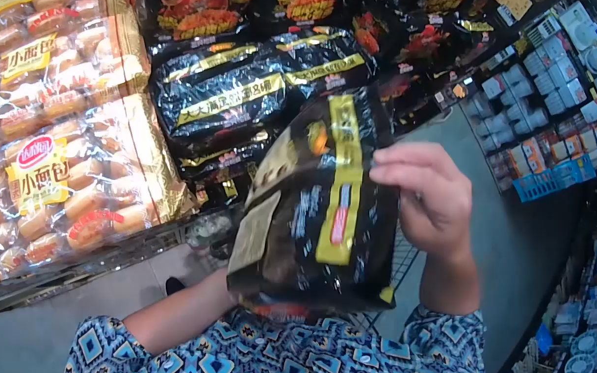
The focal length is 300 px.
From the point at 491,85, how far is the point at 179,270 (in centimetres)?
269.2

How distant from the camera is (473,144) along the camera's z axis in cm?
243.4

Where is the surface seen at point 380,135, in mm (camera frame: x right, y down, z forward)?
(77, -47, 270)

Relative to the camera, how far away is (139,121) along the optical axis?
375 millimetres

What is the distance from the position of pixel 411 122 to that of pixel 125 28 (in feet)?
2.89

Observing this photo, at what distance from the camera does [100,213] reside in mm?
336

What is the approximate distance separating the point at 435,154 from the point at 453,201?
0.132 ft

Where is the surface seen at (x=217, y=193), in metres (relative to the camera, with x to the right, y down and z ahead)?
(-0.179, 0.016, 0.652)

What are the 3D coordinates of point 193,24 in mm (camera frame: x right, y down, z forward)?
(-165, -255, 408)

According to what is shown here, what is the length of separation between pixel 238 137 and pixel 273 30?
0.21 metres

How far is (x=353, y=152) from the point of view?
27.6 centimetres

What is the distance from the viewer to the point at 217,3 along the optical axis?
392mm

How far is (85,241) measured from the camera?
0.33m

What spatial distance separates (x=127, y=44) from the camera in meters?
0.35

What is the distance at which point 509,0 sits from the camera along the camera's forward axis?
53.1 centimetres

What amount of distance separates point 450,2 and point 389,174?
0.50 m

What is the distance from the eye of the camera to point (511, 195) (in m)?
2.29
